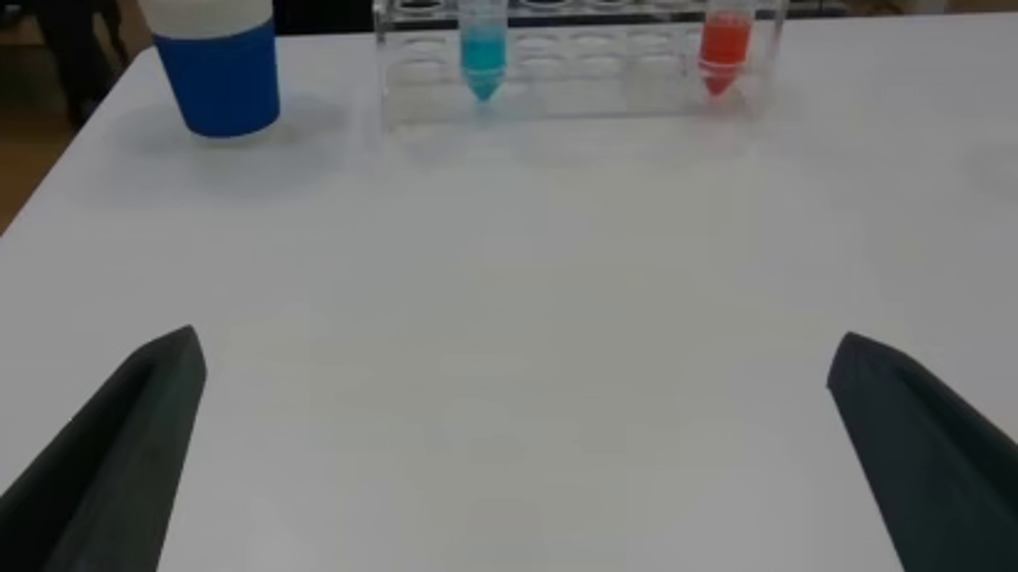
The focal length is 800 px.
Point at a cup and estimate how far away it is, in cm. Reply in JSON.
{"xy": [206, 6], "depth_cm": 42.2}
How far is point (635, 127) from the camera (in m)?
0.492
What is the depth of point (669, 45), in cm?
55.8
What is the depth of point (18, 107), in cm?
229.4
